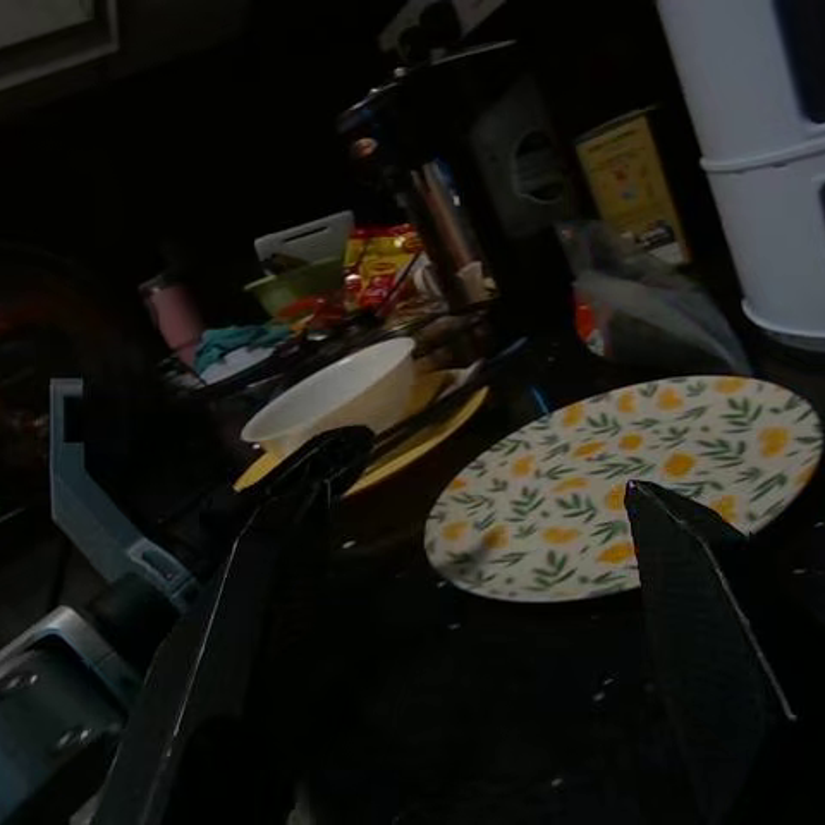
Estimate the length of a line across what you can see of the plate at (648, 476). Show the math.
Actual span ≈ 18.8 cm
Endpoints: (436, 569), (810, 406)
Apparent span = √((810 - 436)² + (569 - 406)²) = 408 px
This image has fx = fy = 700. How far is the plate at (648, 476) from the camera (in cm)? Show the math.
Depth = focal length · actual span / apparent span = 700 · 18.8 / 408 = 32.3 cm
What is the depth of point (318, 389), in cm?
62.9
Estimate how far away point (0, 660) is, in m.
0.224
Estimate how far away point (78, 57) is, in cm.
115.2
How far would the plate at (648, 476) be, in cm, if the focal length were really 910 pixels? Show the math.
Depth = focal length · actual span / apparent span = 910 · 18.8 / 408 = 41.9 cm
